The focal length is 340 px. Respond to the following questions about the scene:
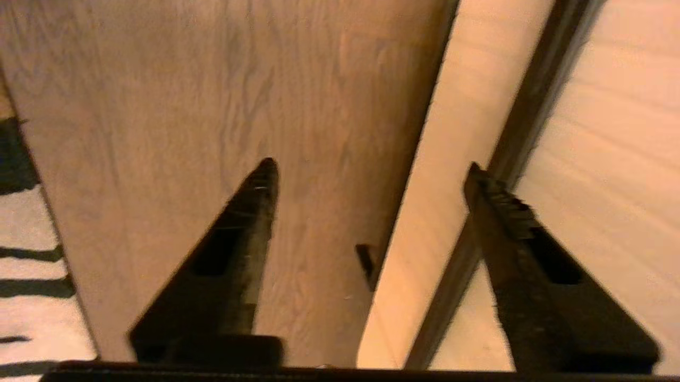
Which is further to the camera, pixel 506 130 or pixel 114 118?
pixel 114 118

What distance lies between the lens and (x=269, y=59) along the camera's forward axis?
40.5 cm

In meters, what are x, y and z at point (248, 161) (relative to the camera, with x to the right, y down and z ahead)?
(-0.127, -0.043, 0.466)

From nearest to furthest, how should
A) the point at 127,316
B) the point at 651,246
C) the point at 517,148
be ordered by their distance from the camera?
1. the point at 651,246
2. the point at 517,148
3. the point at 127,316

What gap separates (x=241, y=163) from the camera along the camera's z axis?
1.527 feet

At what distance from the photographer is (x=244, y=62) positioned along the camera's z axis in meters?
0.401

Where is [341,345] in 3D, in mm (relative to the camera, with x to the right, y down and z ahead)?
(0, 322, 719)

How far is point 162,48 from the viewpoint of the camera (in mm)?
374

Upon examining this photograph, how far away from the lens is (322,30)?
1.311ft

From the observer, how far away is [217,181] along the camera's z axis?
0.471 metres

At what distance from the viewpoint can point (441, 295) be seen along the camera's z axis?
287 mm

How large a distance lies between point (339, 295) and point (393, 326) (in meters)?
0.233

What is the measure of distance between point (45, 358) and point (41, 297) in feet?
0.435

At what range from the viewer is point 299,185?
50.4 cm

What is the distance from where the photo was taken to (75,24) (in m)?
0.346

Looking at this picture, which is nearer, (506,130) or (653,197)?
(653,197)

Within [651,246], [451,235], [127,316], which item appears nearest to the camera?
[651,246]

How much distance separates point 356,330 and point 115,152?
0.538 m

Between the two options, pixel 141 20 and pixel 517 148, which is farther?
pixel 141 20

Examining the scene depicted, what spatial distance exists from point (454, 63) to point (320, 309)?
50.2 centimetres

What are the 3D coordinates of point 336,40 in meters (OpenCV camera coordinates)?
(-0.007, -0.182, 0.409)

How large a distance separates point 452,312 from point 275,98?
31.7 centimetres

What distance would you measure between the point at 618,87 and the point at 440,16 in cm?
30.5
